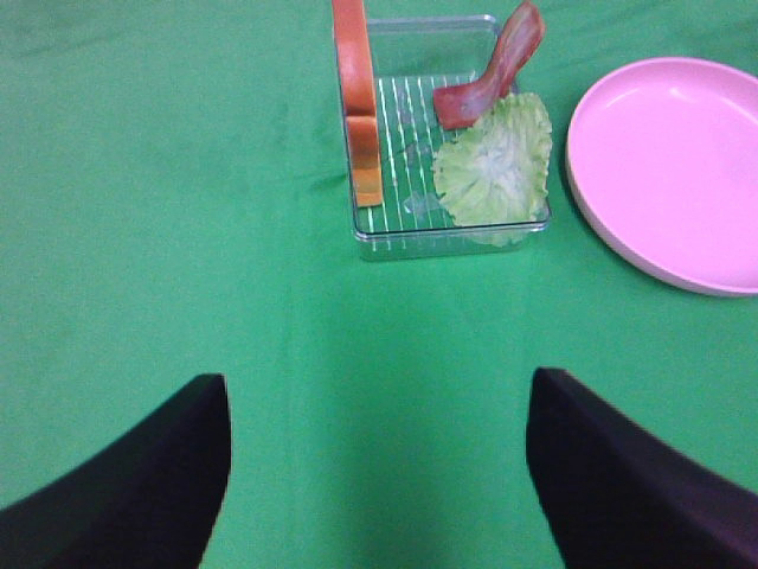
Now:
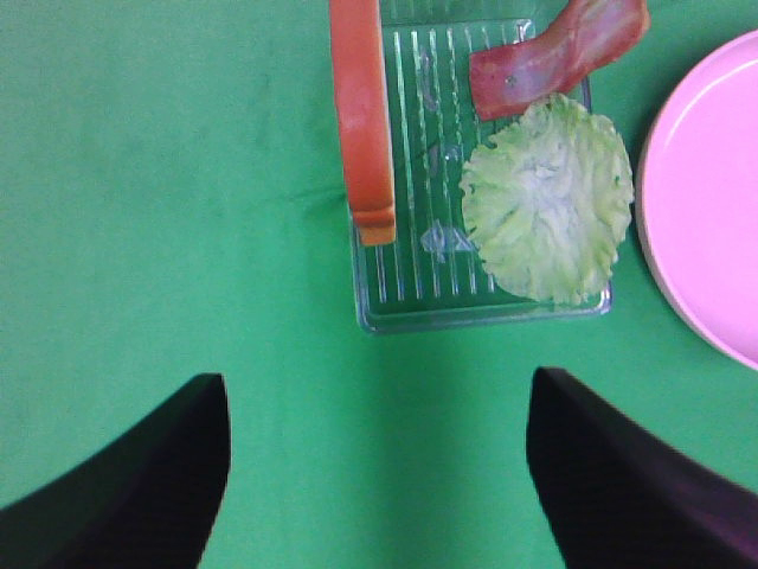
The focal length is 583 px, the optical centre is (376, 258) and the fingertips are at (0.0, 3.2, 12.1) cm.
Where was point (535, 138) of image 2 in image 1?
[485, 135]
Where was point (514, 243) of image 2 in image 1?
[477, 204]
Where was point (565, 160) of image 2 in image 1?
[507, 140]
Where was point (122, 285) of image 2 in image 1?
[163, 237]
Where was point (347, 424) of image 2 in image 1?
[344, 341]
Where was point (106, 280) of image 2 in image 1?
[151, 234]
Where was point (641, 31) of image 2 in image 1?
[540, 36]
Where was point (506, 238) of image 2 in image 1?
[470, 201]
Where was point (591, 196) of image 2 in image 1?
[526, 149]
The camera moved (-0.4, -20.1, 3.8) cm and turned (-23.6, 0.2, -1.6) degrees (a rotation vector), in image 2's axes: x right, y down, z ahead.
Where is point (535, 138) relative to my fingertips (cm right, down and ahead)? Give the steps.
Match in image 1: (485, 135)
Lens distortion: small
Corrected for the turn = (485, 135) rotated by (23.6, -0.2, 1.6) degrees = (512, -154)
Parallax in y = -154 - 138 = -292 px
Pixels from centre = -154 - 258 = -412 px
Depth = (focal length * move down - pixels from centre * move ahead) / parallax = (583 * (-20.1) - (-412) * 3.8) / (-292) = (-11718.3 - (-1565.6)) / (-292) = -10152.7 / (-292) = 34.8 cm
Right of the camera = (x - centre x) * depth / focal length = (535 - 376) * 34.8 / 583 = 9.5 cm
Down from the camera = (y - centre y) * depth / focal length = (138 - 258) * 34.8 / 583 = -7.2 cm
Offset = (right, down, depth) - fingertips = (9.5, -7.2, 34.8) - (0.0, 3.2, 12.1) = (9.5, -10.4, 22.7) cm
Between the fingers? no
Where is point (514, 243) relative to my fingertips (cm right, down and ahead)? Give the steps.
Match in image 1: (477, 204)
Lens distortion: small
Corrected for the turn = (477, 204) rotated by (23.6, -0.2, 1.6) degrees = (494, -60)
Parallax in y = -60 - 243 = -303 px
Pixels from centre = -60 - 258 = -318 px
Depth = (focal length * move down - pixels from centre * move ahead) / parallax = (583 * (-20.1) - (-318) * 3.8) / (-303) = (-11718.3 - (-1208.4)) / (-303) = -10509.9 / (-303) = 34.7 cm
Right of the camera = (x - centre x) * depth / focal length = (514 - 376) * 34.7 / 583 = 8.2 cm
Down from the camera = (y - centre y) * depth / focal length = (243 - 258) * 34.7 / 583 = -0.9 cm
Offset = (right, down, depth) - fingertips = (8.2, -0.9, 34.7) - (0.0, 3.2, 12.1) = (8.2, -4.1, 22.6) cm
Between the fingers? no
